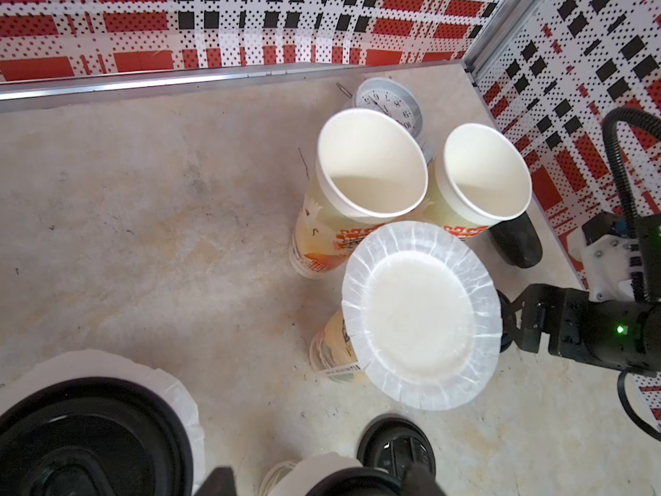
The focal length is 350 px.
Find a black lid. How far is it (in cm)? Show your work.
Position in the image: (394, 444)
Endpoints: (364, 433), (435, 461)
Size in pixels = sqrt((435 - 364)**2 + (461 - 433)**2) = 76 px
Actual size ~ 8.0 cm
Depth = focal length * actual size / size in pixels = 350 * 8.0 / 76 = 36.8 cm
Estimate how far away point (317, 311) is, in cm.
39.3
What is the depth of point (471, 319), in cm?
24.0
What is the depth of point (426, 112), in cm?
54.2
